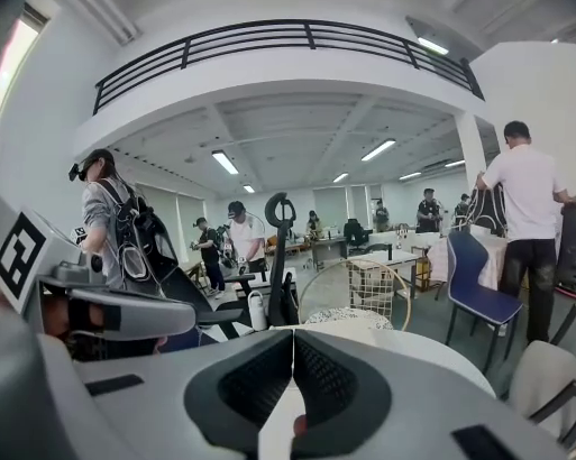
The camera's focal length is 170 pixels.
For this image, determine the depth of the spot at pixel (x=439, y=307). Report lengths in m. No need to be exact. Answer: 1.22 m
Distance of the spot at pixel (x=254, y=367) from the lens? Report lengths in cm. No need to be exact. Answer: 7 cm
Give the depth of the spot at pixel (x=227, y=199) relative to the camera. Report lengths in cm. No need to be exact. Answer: 510 cm
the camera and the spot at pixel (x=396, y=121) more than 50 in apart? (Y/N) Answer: Y
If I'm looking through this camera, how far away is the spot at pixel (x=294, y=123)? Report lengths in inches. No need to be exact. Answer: 102 in
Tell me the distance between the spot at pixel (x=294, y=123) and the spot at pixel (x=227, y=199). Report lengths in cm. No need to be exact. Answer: 328 cm
